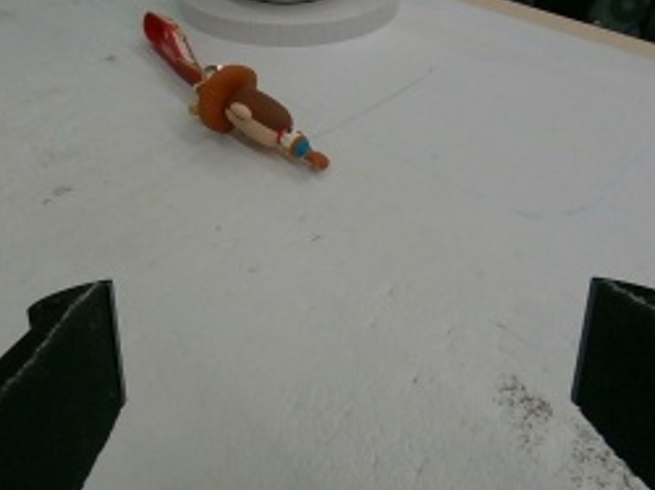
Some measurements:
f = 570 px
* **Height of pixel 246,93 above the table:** 1 inch
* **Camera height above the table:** 6 inches
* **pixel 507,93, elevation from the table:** 0 inches
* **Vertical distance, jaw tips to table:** 3 inches
